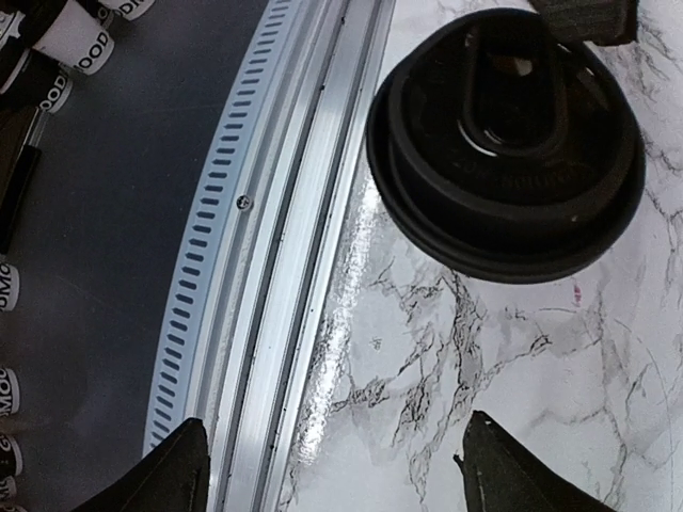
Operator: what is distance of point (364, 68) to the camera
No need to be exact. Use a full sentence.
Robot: The depth at point (364, 68) is 25 centimeters.
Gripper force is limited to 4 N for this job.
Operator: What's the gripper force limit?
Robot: The gripper force limit is 4 N.
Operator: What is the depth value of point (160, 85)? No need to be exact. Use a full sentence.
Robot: By my estimate, point (160, 85) is 32 centimeters from the camera.
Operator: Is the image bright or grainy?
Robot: Fairly bright, slightly grainy
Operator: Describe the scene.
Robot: A round black lid with a raised sipping section is near the top of the view, above a white marble-patterned surface with dark veins. A curved metal track and a slotted strip run along the surface's edge. Beyond them is a dark area with several black and white printed cups at the left.
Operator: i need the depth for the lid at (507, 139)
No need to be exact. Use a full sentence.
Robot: From where the picture was taken, the lid at (507, 139) is about 9 centimeters away.
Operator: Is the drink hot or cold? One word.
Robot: Unknown
